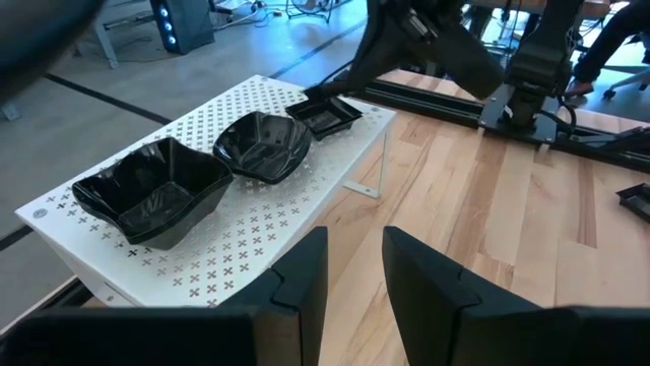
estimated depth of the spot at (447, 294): 0.06 m
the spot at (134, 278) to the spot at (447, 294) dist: 0.23 m
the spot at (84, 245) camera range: 0.25 m
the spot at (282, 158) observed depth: 0.30 m
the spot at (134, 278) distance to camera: 0.22 m
